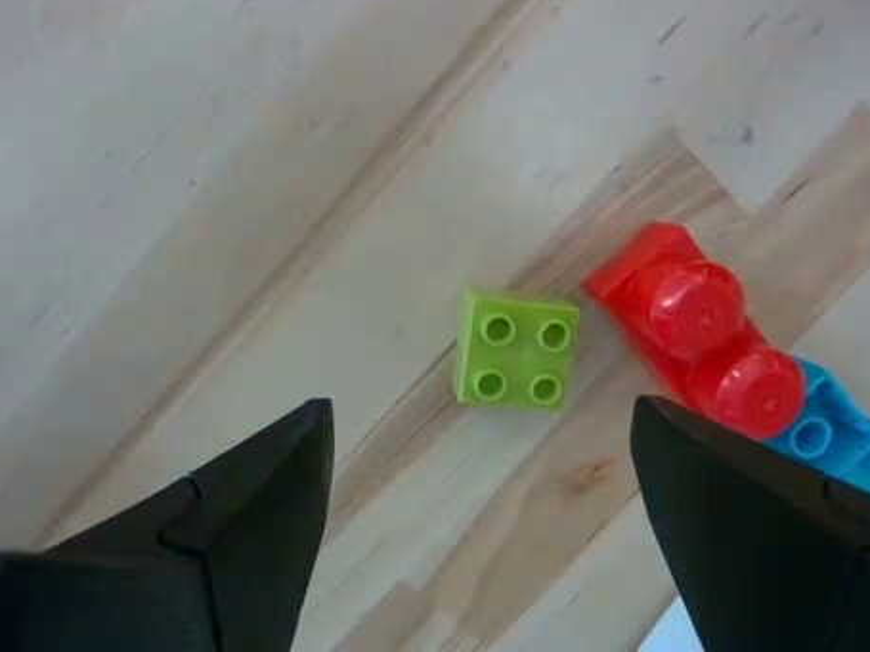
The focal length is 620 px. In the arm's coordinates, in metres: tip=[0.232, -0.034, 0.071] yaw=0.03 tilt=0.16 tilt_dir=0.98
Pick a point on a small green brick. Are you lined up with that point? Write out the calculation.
Small green brick: at (517, 352)
Spot straight below the gripper: (439, 313)
Gap right in the image ≈ 0.021 m
Gap up in the image ≈ -0.008 m
Image right, in the arm's axes = (cos(yaw), sin(yaw)) = (cos(0.03), sin(0.03)) = (1.000, 0.030)
Image up, in the arm's axes = (-sin(yaw), cos(yaw)) = (-0.030, 1.000)
Move = gap right × image right + gap up × image up = 0.021 × (1.000, 0.030) + (-0.008) × (-0.030, 1.000) = (0.021, -0.007) m
Goal = tip + move = (0.232, -0.034) + (0.021, -0.007) = (0.253, -0.041) m
Distance to move = √(0.021² + (-0.007)²) = 0.022 m
Lined up (within 0.02 m)? 0.022 ≥ 0.02, so no
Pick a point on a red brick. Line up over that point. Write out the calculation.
Red brick: at (695, 327)
Spot straight below the gripper: (439, 313)
Gap right in the image ≈ 0.065 m
Gap up in the image ≈ 0.002 m
Image right, in the arm's axes = (cos(yaw), sin(yaw)) = (cos(0.03), sin(0.03)) = (1.000, 0.030)
Image up, in the arm's axes = (-sin(yaw), cos(yaw)) = (-0.030, 1.000)
Move = gap right × image right + gap up × image up = 0.065 × (1.000, 0.030) + 0.002 × (-0.030, 1.000) = (0.065, 0.004) m
Goal = tip + move = (0.232, -0.034) + (0.065, 0.004) = (0.297, -0.030) m
Distance to move = √(0.065² + 0.004²) = 0.065 m
Lined up before moving (within 0.02 m)? 0.065 ≥ 0.02, so no
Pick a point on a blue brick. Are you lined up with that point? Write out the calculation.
Blue brick: at (840, 440)
Spot straight below the gripper: (439, 313)
Gap right in the image ≈ 0.124 m
Gap up in the image ≈ -0.040 m
Image right, in the arm's axes = (cos(yaw), sin(yaw)) = (cos(0.03), sin(0.03)) = (1.000, 0.030)
Image up, in the arm's axes = (-sin(yaw), cos(yaw)) = (-0.030, 1.000)
Move = gap right × image right + gap up × image up = 0.124 × (1.000, 0.030) + (-0.040) × (-0.030, 1.000) = (0.125, -0.036) m
Goal = tip + move = (0.232, -0.034) + (0.125, -0.036) = (0.357, -0.070) m
Distance to move = √(0.125² + (-0.036)²) = 0.130 m
Lined up (within 0.02 m)? 0.130 ≥ 0.02, so no
